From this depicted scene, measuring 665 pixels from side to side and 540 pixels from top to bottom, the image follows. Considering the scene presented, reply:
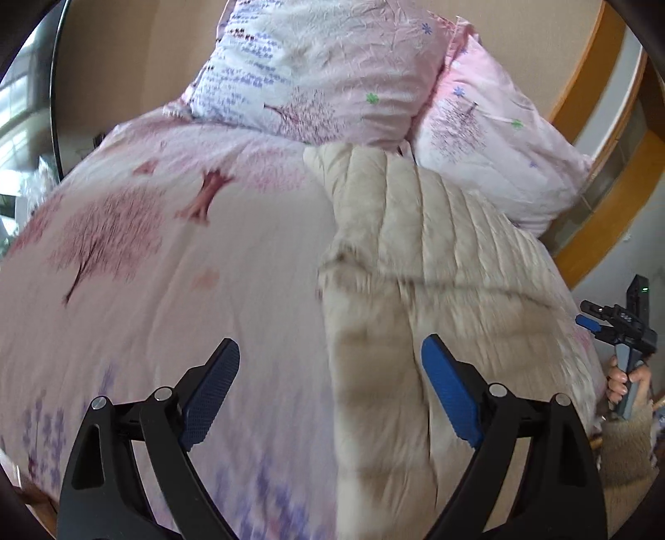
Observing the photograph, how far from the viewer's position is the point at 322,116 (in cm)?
36.2

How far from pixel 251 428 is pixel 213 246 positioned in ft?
0.491

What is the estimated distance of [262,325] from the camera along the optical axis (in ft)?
0.584

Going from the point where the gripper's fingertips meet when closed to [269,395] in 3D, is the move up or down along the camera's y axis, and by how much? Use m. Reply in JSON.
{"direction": "down", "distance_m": 0.046}

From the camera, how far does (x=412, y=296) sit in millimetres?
221

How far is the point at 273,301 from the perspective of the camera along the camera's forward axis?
195 mm

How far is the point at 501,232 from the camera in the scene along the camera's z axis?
325 mm

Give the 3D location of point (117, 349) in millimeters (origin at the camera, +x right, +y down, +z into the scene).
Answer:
(-142, 53, 119)

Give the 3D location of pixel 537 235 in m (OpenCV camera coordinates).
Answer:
(0.621, -0.103, 0.585)

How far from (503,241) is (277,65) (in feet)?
1.454

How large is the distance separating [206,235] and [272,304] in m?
0.090

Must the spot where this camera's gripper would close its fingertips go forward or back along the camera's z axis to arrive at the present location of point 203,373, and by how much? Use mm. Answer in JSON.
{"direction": "back", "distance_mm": 51}

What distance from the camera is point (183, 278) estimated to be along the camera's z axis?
6.87 inches

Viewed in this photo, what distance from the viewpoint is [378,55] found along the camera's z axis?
0.317 m

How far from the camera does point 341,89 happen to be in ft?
1.131

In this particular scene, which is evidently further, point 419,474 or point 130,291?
point 130,291

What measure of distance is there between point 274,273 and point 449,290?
169mm

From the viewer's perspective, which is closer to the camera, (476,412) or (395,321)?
(476,412)

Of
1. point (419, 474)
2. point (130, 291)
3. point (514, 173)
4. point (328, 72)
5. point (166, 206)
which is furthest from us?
point (514, 173)

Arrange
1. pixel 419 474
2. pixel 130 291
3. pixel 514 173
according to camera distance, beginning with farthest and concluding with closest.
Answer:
pixel 514 173 > pixel 130 291 > pixel 419 474

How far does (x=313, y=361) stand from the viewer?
0.574 feet

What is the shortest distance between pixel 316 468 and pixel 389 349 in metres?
0.098

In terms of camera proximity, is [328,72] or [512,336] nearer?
[512,336]

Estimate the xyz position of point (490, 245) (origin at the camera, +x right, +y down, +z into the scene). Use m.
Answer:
(0.209, -0.032, 0.290)

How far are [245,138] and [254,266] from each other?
10.37 inches

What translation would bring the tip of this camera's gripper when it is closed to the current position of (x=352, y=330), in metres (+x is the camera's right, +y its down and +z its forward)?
(0.015, 0.008, 0.044)

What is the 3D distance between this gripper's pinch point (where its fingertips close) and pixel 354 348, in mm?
43
